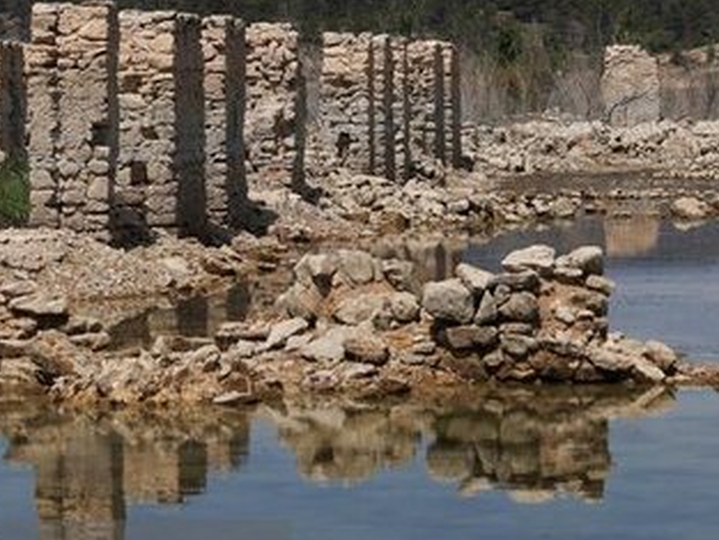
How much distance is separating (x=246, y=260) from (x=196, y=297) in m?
2.92

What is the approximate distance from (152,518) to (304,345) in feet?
16.4

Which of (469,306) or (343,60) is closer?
(469,306)

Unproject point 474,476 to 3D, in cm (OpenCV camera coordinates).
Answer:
(64, 115, 1490)

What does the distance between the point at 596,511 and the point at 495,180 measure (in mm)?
34215

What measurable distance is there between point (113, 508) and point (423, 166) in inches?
1223

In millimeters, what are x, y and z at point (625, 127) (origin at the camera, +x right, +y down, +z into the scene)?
(5957, -3188, 59948)

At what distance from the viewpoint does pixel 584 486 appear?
47.7ft

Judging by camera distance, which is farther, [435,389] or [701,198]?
[701,198]

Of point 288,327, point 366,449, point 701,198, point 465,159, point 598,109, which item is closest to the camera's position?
point 366,449

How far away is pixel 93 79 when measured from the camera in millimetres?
26754

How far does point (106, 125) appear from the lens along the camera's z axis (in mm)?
26867

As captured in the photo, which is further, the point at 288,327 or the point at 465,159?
the point at 465,159

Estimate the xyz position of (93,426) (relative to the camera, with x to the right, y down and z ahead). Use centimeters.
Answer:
(-165, 97, 1675)

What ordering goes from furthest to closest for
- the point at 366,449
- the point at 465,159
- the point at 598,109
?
1. the point at 598,109
2. the point at 465,159
3. the point at 366,449

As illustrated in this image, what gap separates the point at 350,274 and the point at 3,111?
21275mm

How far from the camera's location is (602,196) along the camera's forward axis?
138 ft

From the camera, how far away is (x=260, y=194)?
33.8 m

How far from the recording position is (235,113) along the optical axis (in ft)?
102

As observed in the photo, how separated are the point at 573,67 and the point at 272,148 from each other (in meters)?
40.1

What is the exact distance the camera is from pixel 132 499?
560 inches

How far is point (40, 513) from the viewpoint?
13873 mm

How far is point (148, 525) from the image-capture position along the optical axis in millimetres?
13508
